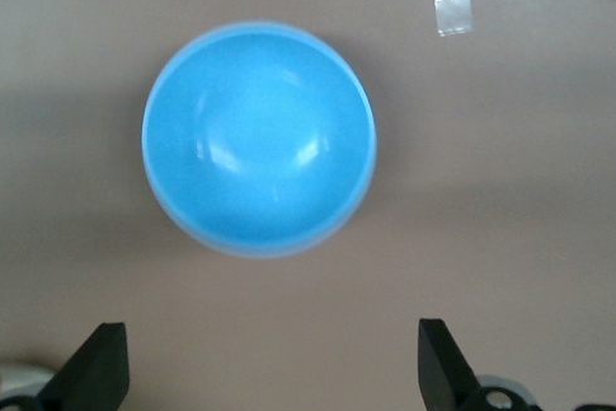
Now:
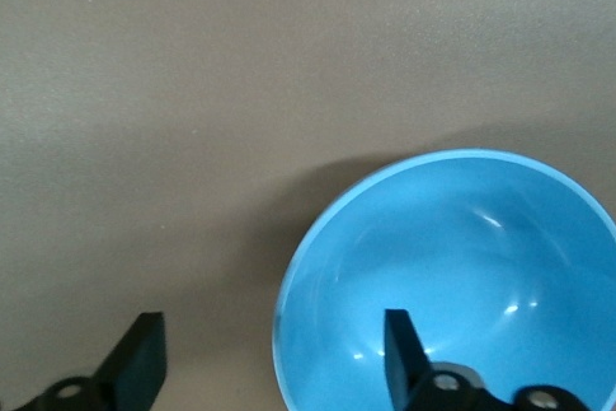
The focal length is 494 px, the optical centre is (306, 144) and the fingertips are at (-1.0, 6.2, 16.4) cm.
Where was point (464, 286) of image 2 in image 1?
[283, 132]
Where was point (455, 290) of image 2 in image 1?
[276, 133]
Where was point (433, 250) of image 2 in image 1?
[266, 101]
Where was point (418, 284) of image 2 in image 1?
[254, 124]
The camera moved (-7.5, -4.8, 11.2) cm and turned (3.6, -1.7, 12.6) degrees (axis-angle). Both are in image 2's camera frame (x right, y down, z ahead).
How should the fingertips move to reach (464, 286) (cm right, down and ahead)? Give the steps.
Match in image 1: (283, 132)
Lens distortion: small
Without the rotation = (283, 132) rotated by (-3.6, 1.7, -12.6) degrees = (299, 167)
Disparity in x = 299 - 464 = -165 px
Pixels from centre = 299 - 306 = -7 px
Depth = (focal length * move right - pixels from centre * move ahead) / disparity = (494 * (-7.5) - (-7) * 11.2) / (-165) = (-3705 - (-78.4)) / (-165) = -3626.6 / (-165) = 22.0 cm
Right of the camera = (x - centre x) * depth / focal length = (464 - 306) * 22.0 / 494 = 7.0 cm
Down from the camera = (y - centre y) * depth / focal length = (286 - 144) * 22.0 / 494 = 6.3 cm
From the fingertips = (right, down, depth) - fingertips = (7.0, 6.3, 22.0) - (-1.0, 6.2, 16.4) = (8.0, 0.1, 5.6) cm
Between the fingers? no
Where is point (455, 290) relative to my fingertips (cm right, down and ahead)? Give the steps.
Match in image 1: (276, 133)
Lens distortion: small
Without the rotation = (276, 133) rotated by (-3.6, 1.7, -12.6) degrees = (292, 169)
Disparity in x = 292 - 455 = -163 px
Pixels from centre = 292 - 306 = -14 px
Depth = (focal length * move right - pixels from centre * move ahead) / disparity = (494 * (-7.5) - (-14) * 11.2) / (-163) = (-3705 - (-156.8)) / (-163) = -3548.2 / (-163) = 21.8 cm
Right of the camera = (x - centre x) * depth / focal length = (455 - 306) * 21.8 / 494 = 6.6 cm
Down from the camera = (y - centre y) * depth / focal length = (290 - 144) * 21.8 / 494 = 6.4 cm
From the fingertips = (right, down, depth) - fingertips = (6.6, 6.4, 21.8) - (-1.0, 6.2, 16.4) = (7.6, 0.2, 5.4) cm
Between the fingers? no
